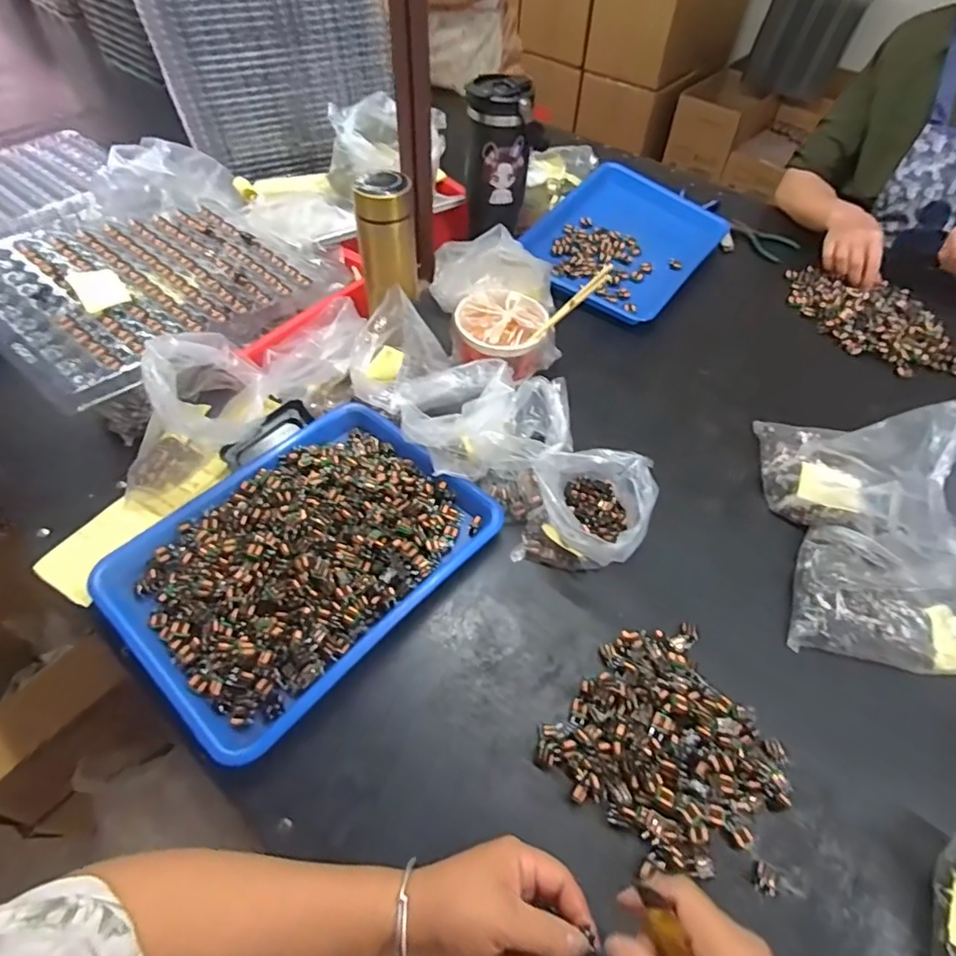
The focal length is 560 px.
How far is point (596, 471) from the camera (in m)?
0.515
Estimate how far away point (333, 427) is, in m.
0.527
